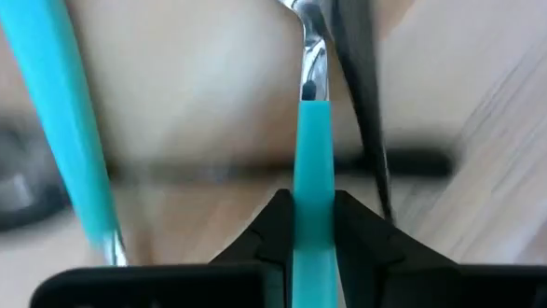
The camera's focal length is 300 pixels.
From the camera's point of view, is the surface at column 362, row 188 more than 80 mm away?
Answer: Yep.
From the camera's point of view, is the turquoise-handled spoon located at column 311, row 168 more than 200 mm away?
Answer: Nope.
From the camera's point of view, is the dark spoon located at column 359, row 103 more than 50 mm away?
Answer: Yep.
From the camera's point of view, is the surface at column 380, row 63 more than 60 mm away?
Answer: Yep.
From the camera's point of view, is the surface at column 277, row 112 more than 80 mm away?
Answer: Yep.
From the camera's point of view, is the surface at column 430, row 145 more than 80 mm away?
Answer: Yep.
